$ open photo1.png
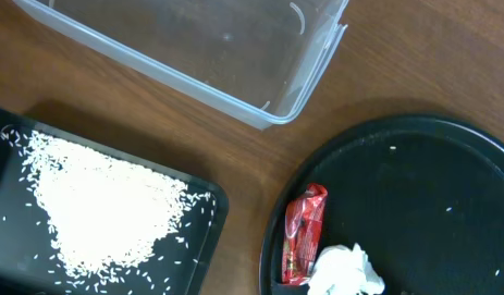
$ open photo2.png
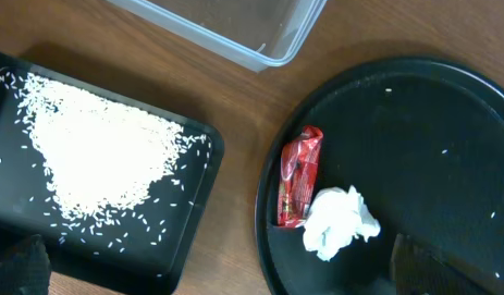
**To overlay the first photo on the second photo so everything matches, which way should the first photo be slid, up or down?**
Up

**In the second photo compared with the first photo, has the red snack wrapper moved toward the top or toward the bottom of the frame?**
Toward the top

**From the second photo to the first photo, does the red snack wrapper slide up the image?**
No

